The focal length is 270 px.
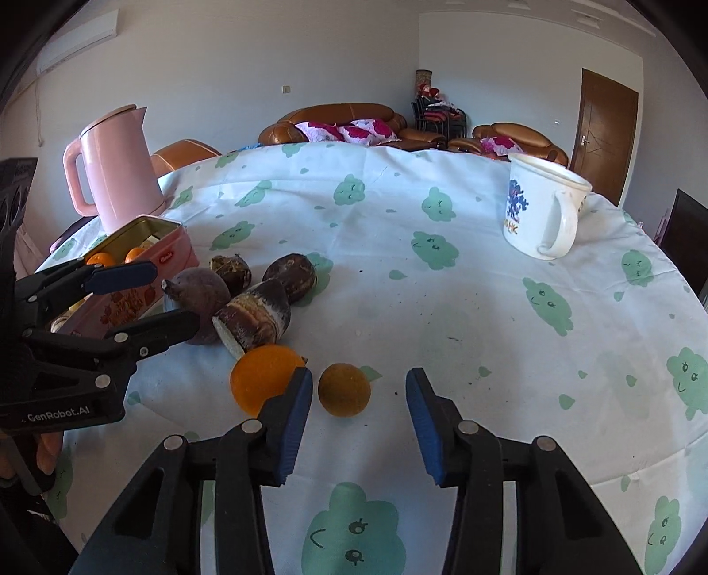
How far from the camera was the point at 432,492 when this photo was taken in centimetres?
10.0

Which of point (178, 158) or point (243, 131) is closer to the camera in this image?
point (178, 158)

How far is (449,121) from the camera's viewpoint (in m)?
3.019

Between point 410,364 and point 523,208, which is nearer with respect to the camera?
point 410,364

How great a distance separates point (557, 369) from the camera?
143 mm

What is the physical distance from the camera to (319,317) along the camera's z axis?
0.602 feet

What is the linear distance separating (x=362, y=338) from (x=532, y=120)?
423.5 cm

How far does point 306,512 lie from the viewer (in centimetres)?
9.4

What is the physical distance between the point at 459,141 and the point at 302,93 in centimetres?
193.4

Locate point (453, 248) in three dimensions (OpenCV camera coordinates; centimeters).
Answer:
(9.2, -5.4, 24.6)

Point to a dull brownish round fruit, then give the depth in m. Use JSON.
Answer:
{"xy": [344, 389], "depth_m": 0.117}

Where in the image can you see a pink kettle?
(117, 168)

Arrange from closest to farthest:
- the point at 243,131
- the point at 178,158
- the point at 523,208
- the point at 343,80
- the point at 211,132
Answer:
1. the point at 523,208
2. the point at 178,158
3. the point at 211,132
4. the point at 243,131
5. the point at 343,80

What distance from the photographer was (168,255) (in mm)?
202

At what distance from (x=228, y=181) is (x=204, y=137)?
2.319 meters

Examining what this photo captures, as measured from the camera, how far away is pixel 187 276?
0.144 m

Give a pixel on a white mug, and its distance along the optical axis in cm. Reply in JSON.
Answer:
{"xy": [542, 210], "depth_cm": 20.6}

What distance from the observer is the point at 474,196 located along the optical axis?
1.029 feet

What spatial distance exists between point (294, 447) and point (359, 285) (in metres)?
0.145

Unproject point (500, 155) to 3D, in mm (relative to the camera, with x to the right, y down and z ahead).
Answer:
(1626, -1691, 2436)
